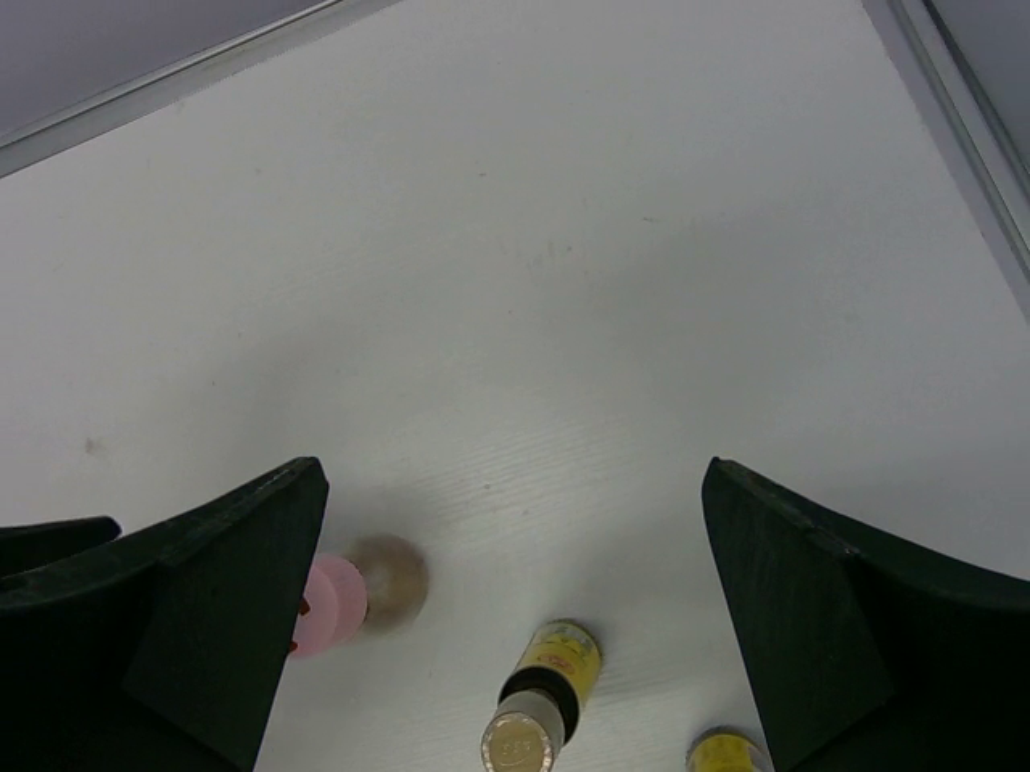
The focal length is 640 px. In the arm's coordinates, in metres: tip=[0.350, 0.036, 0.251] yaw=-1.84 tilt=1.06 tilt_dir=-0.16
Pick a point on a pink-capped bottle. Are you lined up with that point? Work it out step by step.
Pink-capped bottle: at (346, 594)
Spot straight below the gripper: (596, 492)
Gap right in the picture ≈ -0.118 m
Gap up in the picture ≈ -0.051 m
Picture right, in the arm's axes = (cos(yaw), sin(yaw)) = (cos(-1.84), sin(-1.84)) = (-0.266, -0.964)
Picture up, in the arm's axes = (-sin(yaw), cos(yaw)) = (0.964, -0.266)
Move = gap right · picture right + gap up · picture up = -0.118 · (-0.266, -0.964) + (-0.051) · (0.964, -0.266) = (-0.018, 0.127) m
Target = tip + move = (0.350, 0.036) + (-0.018, 0.127) = (0.332, 0.163) m
Distance to move = √((-0.018)² + 0.127²) = 0.128 m
Lined up (within 0.02 m)? 0.128 ≥ 0.02, so no
